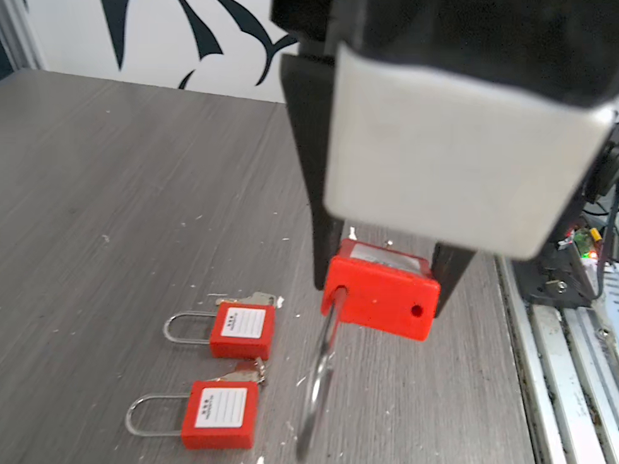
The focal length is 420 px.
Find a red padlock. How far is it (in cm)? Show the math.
Pixel: (387, 279)
Edges: (327, 276), (438, 302)
Apparent size = sqrt((438 - 327)^2 + (302 - 276)^2) = 114 px
True size: about 3.8 cm
Depth = focal length * true size / apparent size = 420 * 3.8 / 114 = 14.0 cm
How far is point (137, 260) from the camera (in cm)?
40.6
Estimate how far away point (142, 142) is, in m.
0.551
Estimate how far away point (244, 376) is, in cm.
33.0
